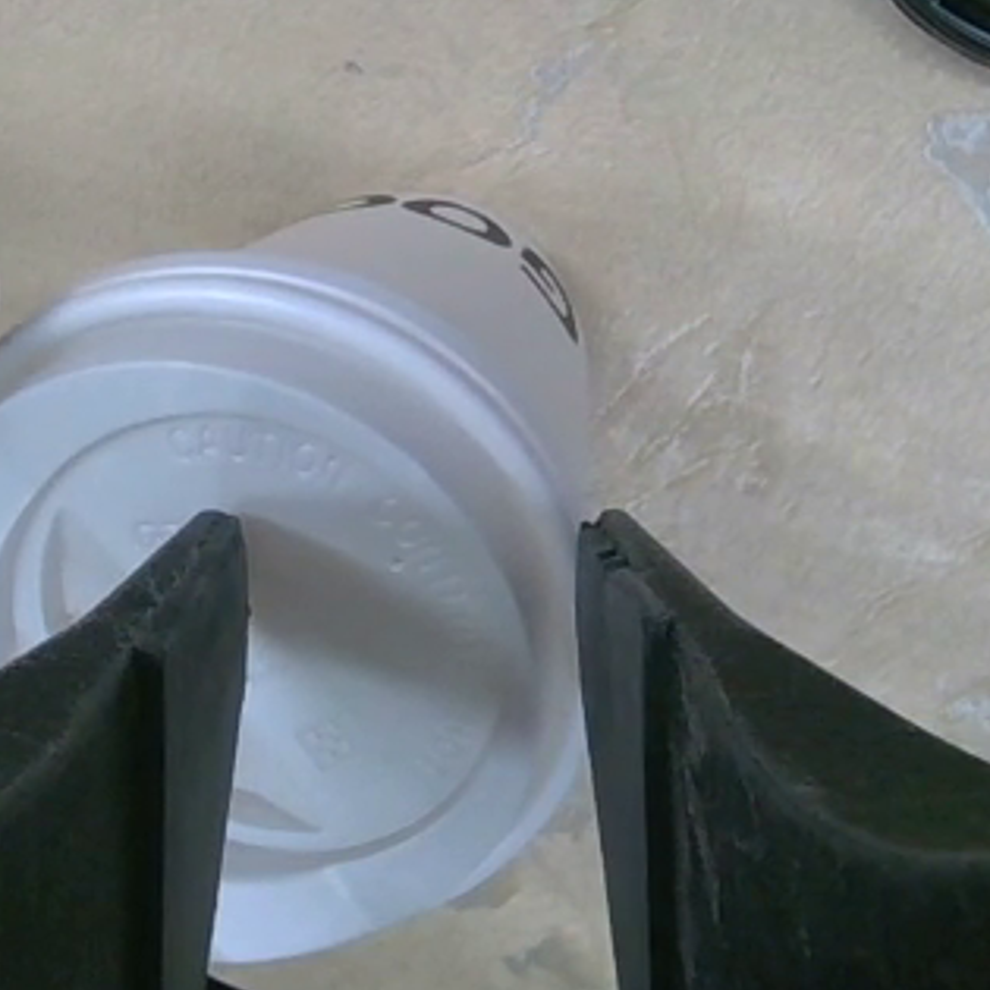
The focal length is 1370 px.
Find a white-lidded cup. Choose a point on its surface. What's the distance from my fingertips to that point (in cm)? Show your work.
Where the fingertips would meet: pixel (409, 536), depth ~ 15.0 cm
White-lidded cup: pixel (319, 381), depth ~ 14.6 cm
Forward = object depth - fingertip depth = 14.6 - 15.0 = -0.4 cm
Right of the fingertips ~ -1.0 cm
Down from the fingertips ~ -1.7 cm
Straight-line distance = sqrt(forward**2 + right**2 + down**2) = sqrt((-0.4)**2 + (-1.0)**2 + (-1.7)**2) = 2.0 cm
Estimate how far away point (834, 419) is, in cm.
25.4
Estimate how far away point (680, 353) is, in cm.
25.6
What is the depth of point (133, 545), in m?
0.156
